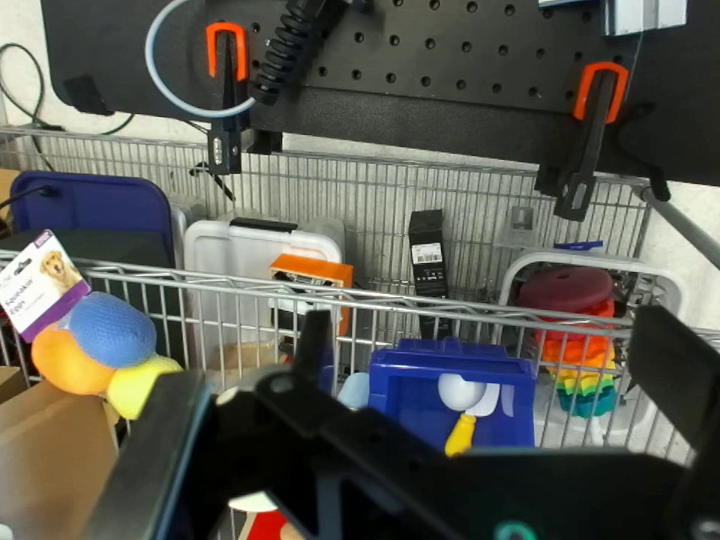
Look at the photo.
### To move the orange toy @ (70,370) onto the spot of the yellow handle by the shortest path, which way does it go in the image, left or right?
1: right
2: left
1: right

### If this photo were mirrored left-to-right, would the yellow handle then appear to the left of the orange toy?
1: yes
2: no
1: yes

